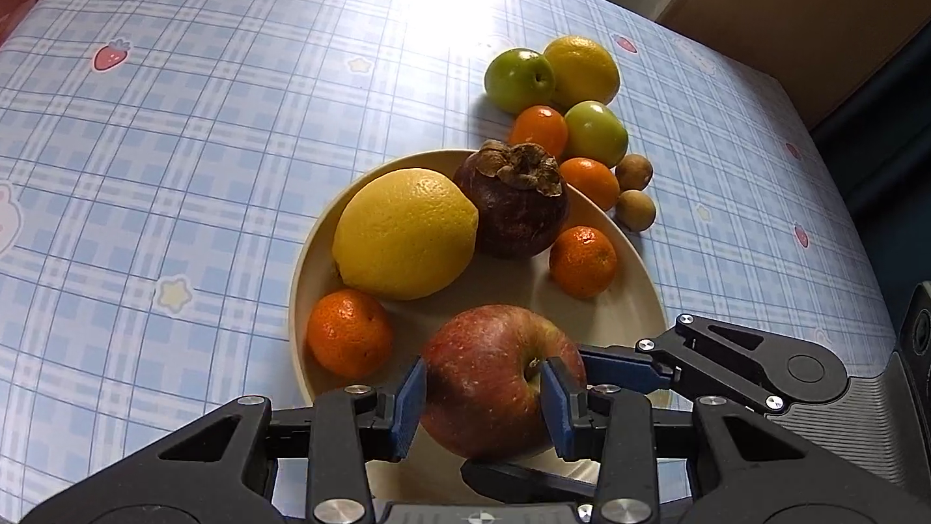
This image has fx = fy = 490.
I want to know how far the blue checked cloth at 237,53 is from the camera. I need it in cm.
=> In this image, the depth of the blue checked cloth at 237,53 is roughly 25.8 cm.
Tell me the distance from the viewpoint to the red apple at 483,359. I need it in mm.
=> From where the picture was taken, the red apple at 483,359 is about 140 mm away.
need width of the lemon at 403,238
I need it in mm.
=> The true width of the lemon at 403,238 is 56 mm.
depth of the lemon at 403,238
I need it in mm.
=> In this image, the depth of the lemon at 403,238 is roughly 182 mm.
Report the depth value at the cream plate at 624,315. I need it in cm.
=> In this image, the depth of the cream plate at 624,315 is roughly 26.2 cm.
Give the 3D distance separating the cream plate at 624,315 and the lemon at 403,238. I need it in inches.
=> The straight-line distance between the cream plate at 624,315 and the lemon at 403,238 is 5.5 in.
